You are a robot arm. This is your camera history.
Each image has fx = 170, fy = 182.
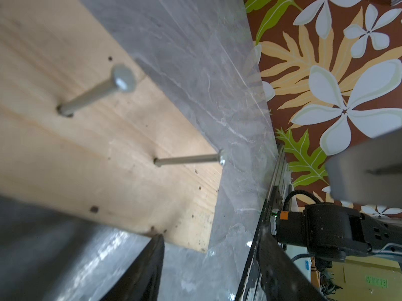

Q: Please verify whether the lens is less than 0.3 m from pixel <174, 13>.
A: Yes
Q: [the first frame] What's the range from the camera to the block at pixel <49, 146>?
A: 0.083 m
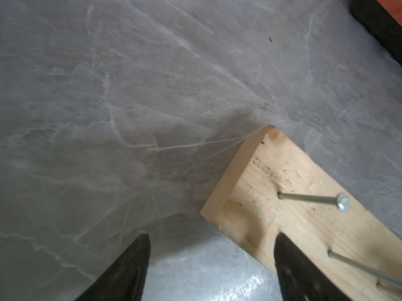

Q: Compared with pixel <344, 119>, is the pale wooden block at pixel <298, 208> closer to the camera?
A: Yes
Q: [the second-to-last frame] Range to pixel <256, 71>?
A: 0.437 m
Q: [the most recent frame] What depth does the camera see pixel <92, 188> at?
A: 0.127 m
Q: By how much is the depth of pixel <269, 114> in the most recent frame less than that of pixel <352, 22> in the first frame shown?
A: 0.212 m
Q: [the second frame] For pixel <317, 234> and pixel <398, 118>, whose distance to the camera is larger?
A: Pixel <398, 118>
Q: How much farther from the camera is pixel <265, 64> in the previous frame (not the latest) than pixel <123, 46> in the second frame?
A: 0.371 m
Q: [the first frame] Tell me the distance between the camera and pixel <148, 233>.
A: 0.113 m
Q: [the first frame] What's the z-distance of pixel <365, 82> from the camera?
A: 0.410 m
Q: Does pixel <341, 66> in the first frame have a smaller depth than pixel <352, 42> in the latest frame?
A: No
